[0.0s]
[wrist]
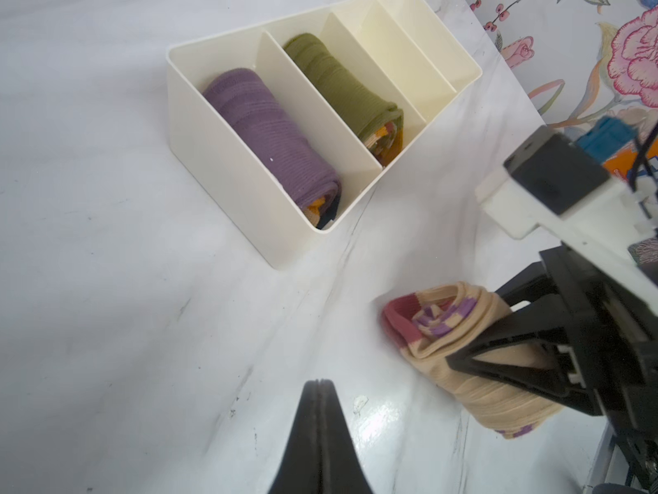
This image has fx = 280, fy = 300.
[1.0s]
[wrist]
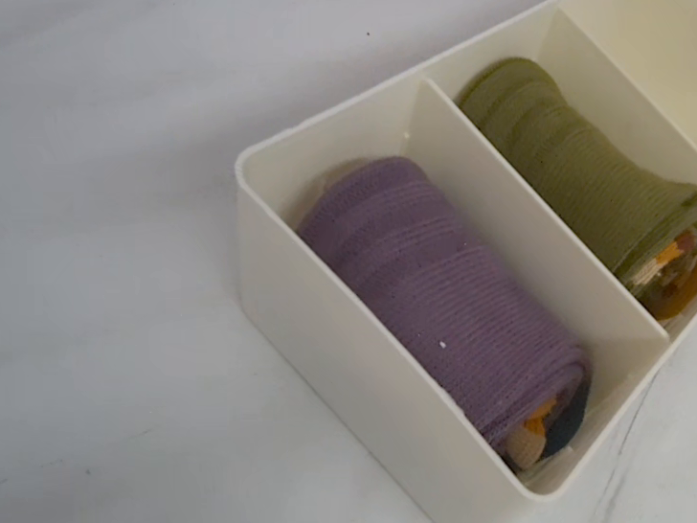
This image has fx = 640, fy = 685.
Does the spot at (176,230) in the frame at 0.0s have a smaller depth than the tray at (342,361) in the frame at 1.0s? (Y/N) Y
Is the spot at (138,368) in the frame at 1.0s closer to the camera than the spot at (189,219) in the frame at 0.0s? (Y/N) N
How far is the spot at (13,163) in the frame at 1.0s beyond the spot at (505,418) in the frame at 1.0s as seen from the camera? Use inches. 3.3 in
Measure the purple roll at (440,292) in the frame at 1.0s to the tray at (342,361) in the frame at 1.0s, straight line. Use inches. 1.4 in
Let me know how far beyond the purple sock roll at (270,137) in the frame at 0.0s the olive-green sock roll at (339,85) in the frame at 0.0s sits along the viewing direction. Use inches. 1.4 in
